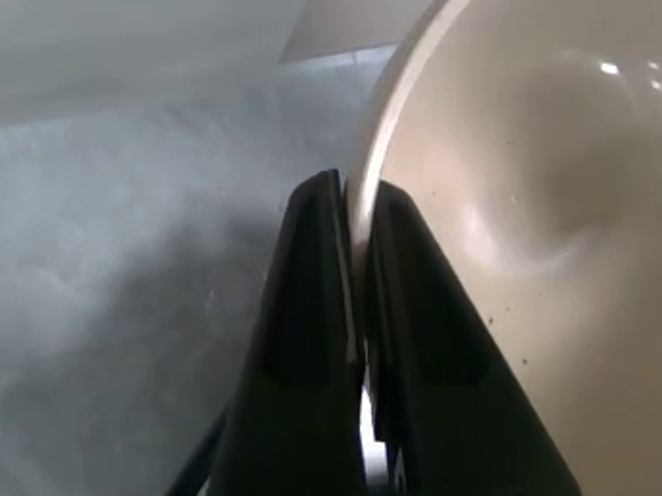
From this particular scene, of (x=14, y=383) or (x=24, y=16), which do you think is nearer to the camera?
(x=24, y=16)

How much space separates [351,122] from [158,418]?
38.9cm

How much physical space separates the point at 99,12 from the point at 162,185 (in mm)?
369

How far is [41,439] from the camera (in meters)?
0.657

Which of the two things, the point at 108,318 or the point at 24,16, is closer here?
the point at 24,16

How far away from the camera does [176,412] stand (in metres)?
0.687

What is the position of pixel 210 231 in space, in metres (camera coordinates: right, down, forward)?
(-0.128, -0.018, 0.666)

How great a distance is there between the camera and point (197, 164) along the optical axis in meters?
0.651

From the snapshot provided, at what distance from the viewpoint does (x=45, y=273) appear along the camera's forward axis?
2.069ft

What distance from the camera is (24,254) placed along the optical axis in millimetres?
622

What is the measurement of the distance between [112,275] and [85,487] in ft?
0.775

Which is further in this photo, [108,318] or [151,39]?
[108,318]

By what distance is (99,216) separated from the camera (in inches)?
25.00

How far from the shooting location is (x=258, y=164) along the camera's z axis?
66.6 centimetres

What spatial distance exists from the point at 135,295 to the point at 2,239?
0.143 m

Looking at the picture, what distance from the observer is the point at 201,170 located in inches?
25.72

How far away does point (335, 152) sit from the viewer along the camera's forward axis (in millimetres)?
686

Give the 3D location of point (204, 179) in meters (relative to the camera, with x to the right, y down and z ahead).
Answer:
(-0.133, -0.073, 0.656)

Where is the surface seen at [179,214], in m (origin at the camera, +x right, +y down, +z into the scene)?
(-0.160, -0.036, 0.655)

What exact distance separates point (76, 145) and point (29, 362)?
23.2 centimetres

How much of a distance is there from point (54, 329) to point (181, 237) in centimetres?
16.3
